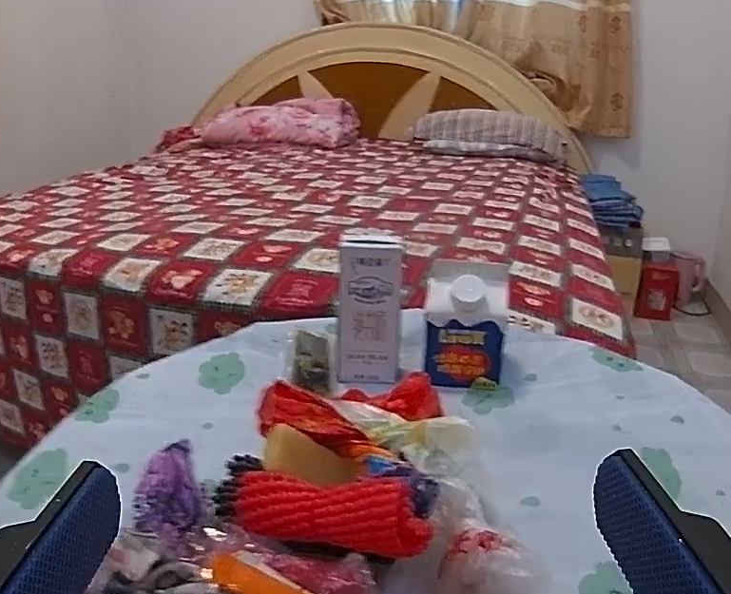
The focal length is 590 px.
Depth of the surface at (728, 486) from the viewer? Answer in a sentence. Its depth is about 36.2 centimetres.
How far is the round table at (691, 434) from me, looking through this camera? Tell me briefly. Maybe 42.8 centimetres.
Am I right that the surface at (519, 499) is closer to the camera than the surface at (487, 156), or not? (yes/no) yes
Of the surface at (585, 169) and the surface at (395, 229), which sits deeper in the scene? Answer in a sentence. My answer is the surface at (585, 169).
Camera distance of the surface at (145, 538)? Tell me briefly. Depth: 27.1 centimetres.
